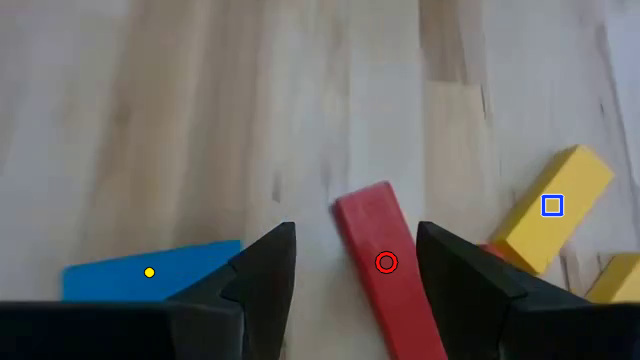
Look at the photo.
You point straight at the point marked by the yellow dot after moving 9 centimetres to the left and 3 centimetres down.
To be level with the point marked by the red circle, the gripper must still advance 4 centimetres.
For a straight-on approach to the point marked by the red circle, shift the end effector 2 centimetres to the right and 4 centimetres down.
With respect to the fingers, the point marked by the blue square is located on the right.
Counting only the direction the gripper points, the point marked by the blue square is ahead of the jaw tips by 6 centimetres.
